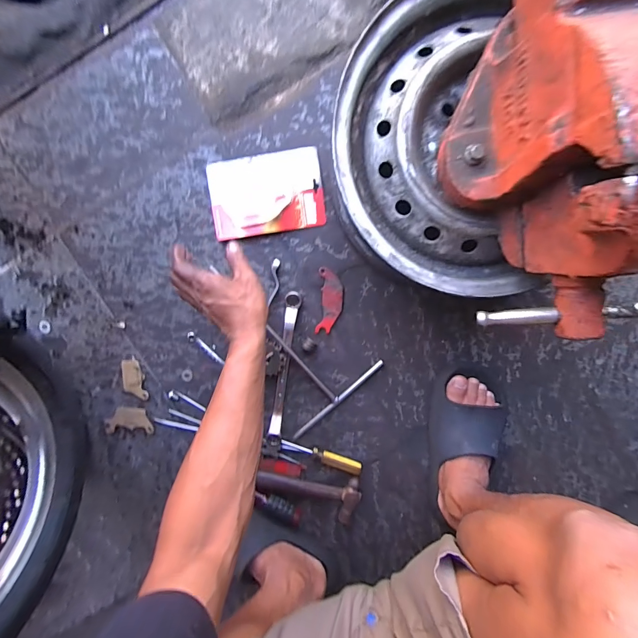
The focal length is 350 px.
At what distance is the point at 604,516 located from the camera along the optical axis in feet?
0.80

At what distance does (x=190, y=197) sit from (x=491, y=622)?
595 millimetres

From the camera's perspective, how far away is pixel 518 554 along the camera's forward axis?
0.864 ft

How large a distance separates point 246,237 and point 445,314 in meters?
0.34

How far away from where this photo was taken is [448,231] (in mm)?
417

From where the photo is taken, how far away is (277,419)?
1.925 feet

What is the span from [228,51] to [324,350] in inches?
18.88

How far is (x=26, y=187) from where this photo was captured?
0.56 m

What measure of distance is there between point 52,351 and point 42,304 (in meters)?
0.08

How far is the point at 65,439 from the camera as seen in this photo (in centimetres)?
55.2

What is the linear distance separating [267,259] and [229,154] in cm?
16.8

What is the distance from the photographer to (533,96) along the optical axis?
0.29 m

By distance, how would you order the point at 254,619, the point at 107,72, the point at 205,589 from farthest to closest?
the point at 107,72 > the point at 254,619 > the point at 205,589

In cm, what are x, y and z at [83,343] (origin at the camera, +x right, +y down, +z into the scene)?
(-38.8, 4.0, 57.9)

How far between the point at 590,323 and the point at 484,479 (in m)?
0.31

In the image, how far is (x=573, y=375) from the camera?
57.9cm

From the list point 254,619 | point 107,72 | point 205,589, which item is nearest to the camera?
point 205,589

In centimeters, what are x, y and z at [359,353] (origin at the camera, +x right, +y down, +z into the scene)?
(6.7, 5.6, 58.1)

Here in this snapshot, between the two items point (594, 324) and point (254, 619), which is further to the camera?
point (254, 619)

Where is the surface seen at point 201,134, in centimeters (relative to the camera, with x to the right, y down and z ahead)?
(-17.9, -28.1, 53.5)

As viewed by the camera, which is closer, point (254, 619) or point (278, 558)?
point (254, 619)

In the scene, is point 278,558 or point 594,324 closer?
point 594,324

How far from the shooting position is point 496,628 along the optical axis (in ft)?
0.80
